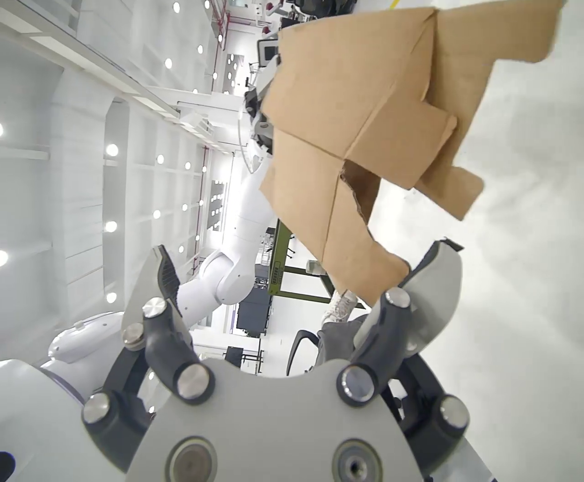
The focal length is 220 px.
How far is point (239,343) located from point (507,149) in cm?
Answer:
about 502.7cm
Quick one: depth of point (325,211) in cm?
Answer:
about 14.5cm
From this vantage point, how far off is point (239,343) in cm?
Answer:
about 444.3cm
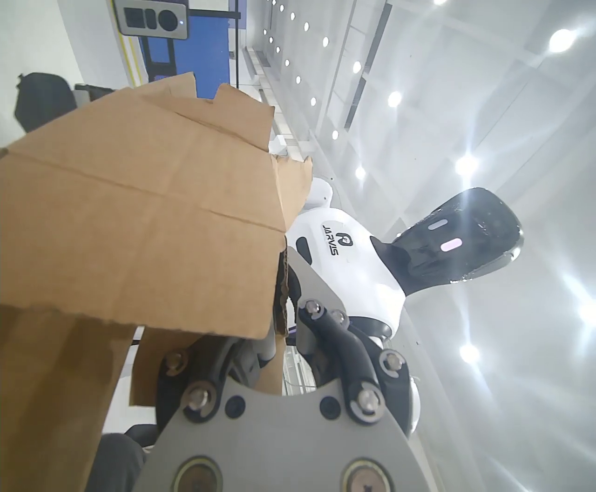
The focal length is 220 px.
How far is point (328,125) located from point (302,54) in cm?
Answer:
about 212.6cm
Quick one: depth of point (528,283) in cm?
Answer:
about 267.6cm
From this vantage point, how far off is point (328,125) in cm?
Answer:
about 566.4cm
